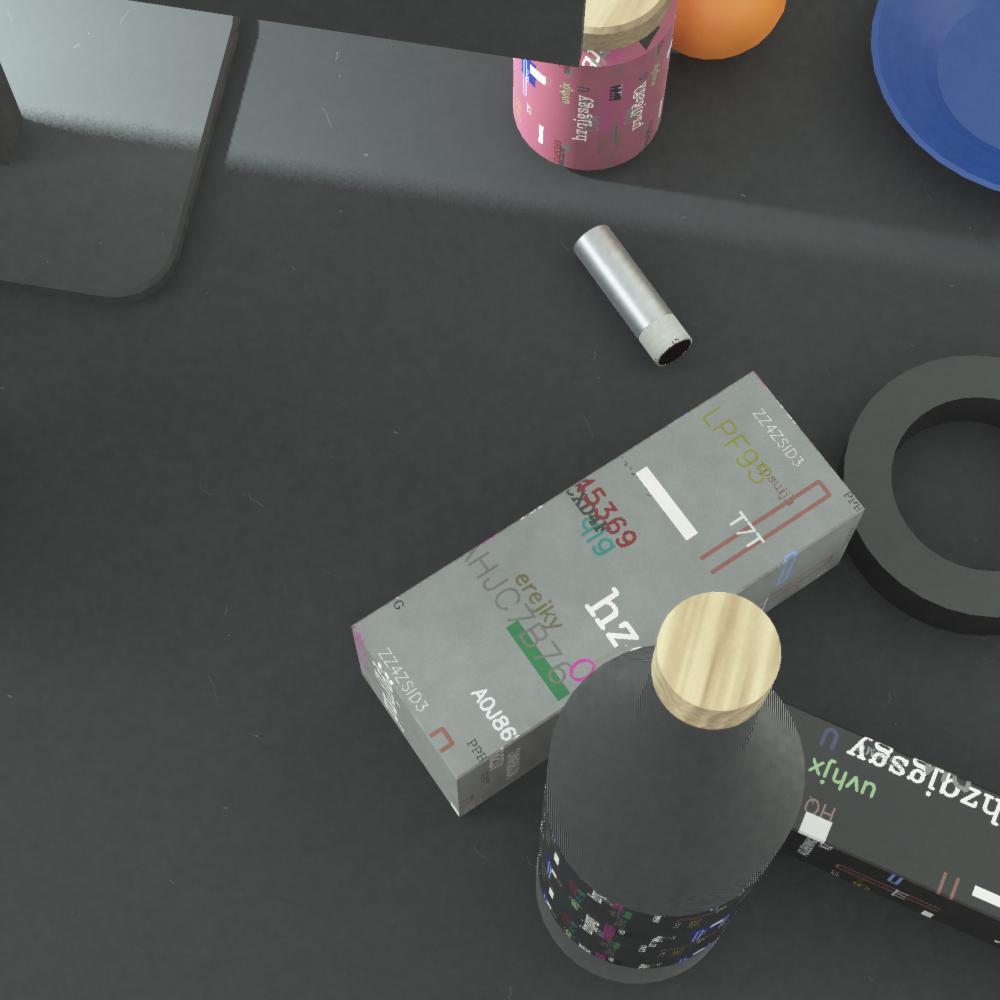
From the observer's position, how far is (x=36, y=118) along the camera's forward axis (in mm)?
859

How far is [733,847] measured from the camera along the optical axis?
546 mm

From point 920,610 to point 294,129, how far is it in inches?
13.74

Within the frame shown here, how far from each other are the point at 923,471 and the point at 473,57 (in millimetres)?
279

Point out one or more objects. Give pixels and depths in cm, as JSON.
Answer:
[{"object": "bottle", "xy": [668, 793], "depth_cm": 52.5}, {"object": "box", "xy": [600, 583], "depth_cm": 72.3}]

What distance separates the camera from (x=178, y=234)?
83.9 cm

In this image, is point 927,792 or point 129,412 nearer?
point 927,792

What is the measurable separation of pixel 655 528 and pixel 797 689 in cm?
9.8

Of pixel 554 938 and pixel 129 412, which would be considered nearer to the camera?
pixel 554 938

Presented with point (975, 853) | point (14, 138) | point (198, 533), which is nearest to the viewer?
point (975, 853)

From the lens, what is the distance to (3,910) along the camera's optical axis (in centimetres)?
74.0

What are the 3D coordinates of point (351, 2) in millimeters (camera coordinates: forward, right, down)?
(739, -57, -190)

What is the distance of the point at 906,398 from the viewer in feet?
2.606

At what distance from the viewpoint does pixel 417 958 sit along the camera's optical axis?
0.733m

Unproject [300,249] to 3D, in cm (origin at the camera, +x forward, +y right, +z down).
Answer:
(84.6, -8.7, -11.0)

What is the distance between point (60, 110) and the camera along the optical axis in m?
0.861

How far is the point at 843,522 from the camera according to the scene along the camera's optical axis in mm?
733

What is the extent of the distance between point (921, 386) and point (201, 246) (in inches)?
12.42
